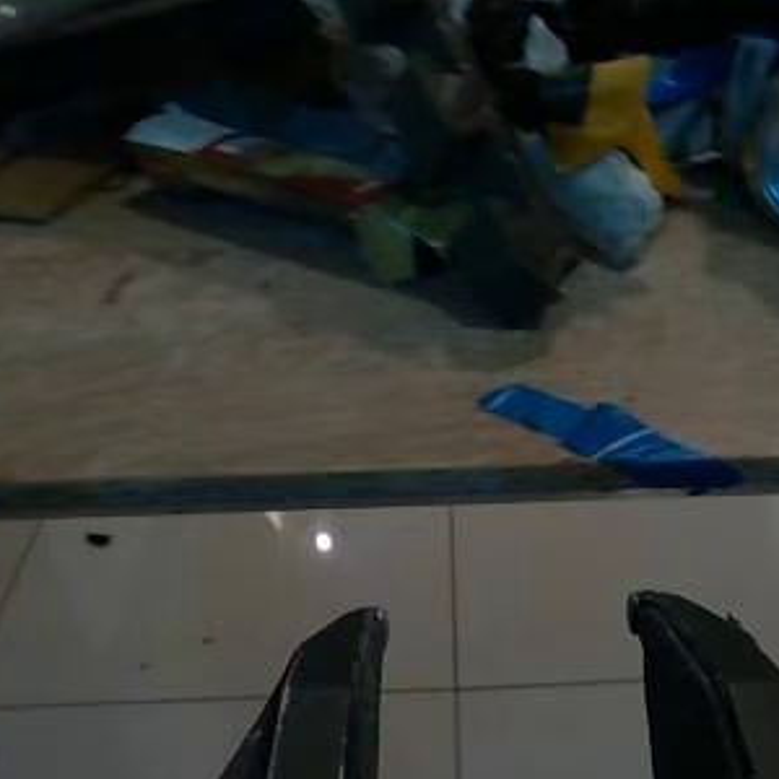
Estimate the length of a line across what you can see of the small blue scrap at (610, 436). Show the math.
Physical size ≈ 6.4 cm
Edge pixels: (506, 387), (715, 487)
Size in the image = sqrt((715 - 506)^2 + (487 - 387)^2) = 232 px
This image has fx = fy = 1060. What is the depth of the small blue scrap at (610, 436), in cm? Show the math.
Depth = focal length * physical size / size in the image = 1060 * 6.4 / 232 = 29.2 cm
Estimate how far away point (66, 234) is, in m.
0.415
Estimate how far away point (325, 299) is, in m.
0.352
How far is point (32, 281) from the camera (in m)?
0.383
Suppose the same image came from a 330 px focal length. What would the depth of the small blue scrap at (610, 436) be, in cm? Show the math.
Depth = focal length * physical size / size in the image = 330 * 6.4 / 232 = 9.1 cm
